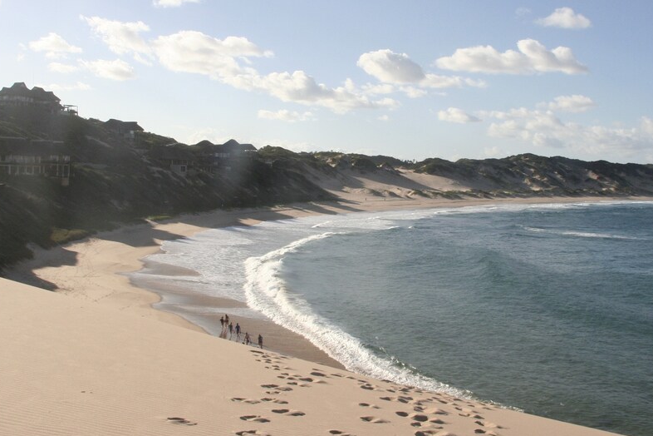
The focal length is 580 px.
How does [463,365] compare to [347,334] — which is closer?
[463,365]

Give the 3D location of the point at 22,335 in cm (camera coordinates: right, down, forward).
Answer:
(-636, 246, 1283)

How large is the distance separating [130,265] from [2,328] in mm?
22156

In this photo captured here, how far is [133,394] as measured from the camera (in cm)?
1014

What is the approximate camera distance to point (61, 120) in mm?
75194

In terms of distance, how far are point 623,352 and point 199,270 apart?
2292 cm

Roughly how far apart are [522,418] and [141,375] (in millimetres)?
8133

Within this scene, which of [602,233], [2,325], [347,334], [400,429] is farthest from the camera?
[602,233]

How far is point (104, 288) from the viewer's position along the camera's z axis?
90.9ft

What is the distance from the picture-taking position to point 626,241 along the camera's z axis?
51.0 meters

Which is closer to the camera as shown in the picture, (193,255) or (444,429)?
(444,429)

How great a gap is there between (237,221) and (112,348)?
48797 millimetres

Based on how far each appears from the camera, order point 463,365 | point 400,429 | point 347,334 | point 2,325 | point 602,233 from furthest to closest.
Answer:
point 602,233 → point 347,334 → point 463,365 → point 2,325 → point 400,429

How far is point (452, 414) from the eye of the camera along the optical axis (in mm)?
12168

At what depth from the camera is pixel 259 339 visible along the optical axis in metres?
19.9

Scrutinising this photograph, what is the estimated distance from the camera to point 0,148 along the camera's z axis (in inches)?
2053

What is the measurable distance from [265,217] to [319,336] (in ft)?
155

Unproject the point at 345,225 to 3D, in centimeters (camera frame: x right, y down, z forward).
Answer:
(207, 83, 6222)

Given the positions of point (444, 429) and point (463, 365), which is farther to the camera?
point (463, 365)

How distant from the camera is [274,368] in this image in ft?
46.4

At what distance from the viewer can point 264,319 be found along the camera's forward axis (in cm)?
2398

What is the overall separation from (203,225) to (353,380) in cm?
4525

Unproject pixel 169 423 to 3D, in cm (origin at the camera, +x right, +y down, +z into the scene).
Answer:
(-230, 301, 888)
